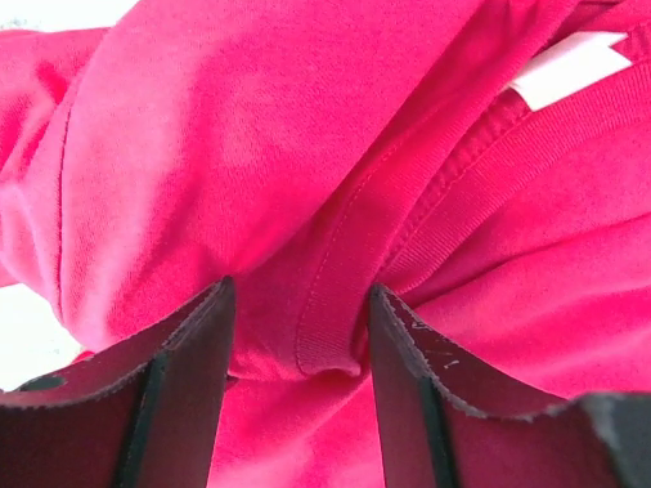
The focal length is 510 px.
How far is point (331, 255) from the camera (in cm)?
14.3
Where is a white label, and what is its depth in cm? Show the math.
Location: (583, 59)
Opposite edges: (559, 43), (581, 89)
Size in the image = √((581 - 559)² + (89 - 43)²) = 51 px
Physical size ≈ 1.5 cm
Depth = focal length · physical size / size in the image = 510 · 1.5 / 51 = 15.0 cm
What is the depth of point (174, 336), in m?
0.100
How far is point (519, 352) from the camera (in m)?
0.161
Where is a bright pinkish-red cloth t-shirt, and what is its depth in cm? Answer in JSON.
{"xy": [297, 124], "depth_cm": 12.8}
